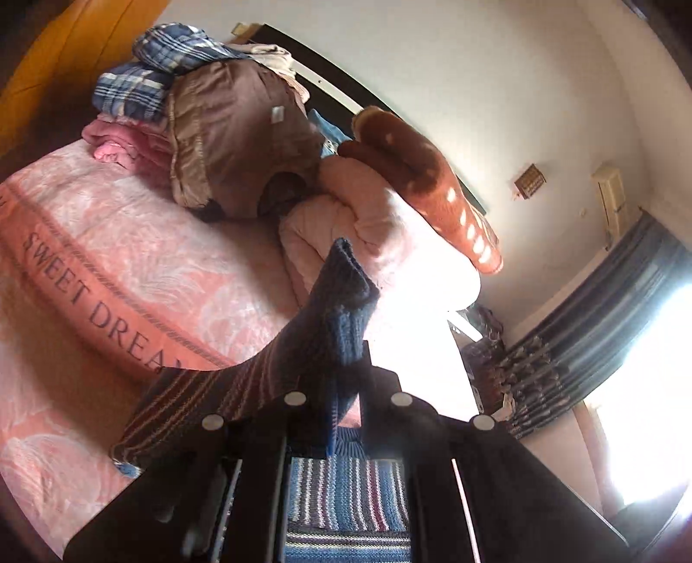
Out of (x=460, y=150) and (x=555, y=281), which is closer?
(x=460, y=150)

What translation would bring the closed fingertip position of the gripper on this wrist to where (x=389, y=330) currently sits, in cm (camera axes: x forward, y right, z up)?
(57.2, 11.4, -8.8)

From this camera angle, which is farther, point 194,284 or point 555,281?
point 555,281

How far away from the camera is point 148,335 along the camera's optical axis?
327mm

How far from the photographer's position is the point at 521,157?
4.864ft

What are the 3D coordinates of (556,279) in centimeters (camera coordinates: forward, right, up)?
(218.7, 222.3, 6.0)

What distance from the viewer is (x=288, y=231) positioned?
0.67m

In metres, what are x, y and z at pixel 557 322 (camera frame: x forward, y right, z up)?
(2.073, 2.144, -0.388)

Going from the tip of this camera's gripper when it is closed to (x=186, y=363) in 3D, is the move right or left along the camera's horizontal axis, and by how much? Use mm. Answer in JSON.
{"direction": "left", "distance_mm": 252}

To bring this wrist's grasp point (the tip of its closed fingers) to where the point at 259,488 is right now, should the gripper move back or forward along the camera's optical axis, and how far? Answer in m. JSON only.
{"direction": "back", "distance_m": 0.088}

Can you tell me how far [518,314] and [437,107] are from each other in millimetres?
2251

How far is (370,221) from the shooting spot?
0.47 meters

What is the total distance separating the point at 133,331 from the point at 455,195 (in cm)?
65.9

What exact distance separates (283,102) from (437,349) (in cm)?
101.9

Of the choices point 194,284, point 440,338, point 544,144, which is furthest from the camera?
point 544,144

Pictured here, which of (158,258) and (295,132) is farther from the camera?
(295,132)

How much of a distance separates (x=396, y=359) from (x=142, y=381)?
0.66 metres

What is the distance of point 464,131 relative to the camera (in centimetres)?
140.8

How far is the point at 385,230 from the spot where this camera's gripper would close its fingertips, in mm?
359

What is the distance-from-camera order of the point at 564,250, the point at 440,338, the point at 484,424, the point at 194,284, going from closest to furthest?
1. the point at 484,424
2. the point at 194,284
3. the point at 440,338
4. the point at 564,250

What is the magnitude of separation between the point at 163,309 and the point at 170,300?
0.081 ft

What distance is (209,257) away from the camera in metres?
0.53

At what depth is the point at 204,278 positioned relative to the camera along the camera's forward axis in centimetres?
48.2

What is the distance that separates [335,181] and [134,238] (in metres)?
0.46

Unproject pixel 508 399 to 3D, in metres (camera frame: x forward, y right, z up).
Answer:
(2.011, 1.524, -1.083)

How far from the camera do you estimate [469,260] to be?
71.6 cm

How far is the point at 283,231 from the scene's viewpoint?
682 millimetres
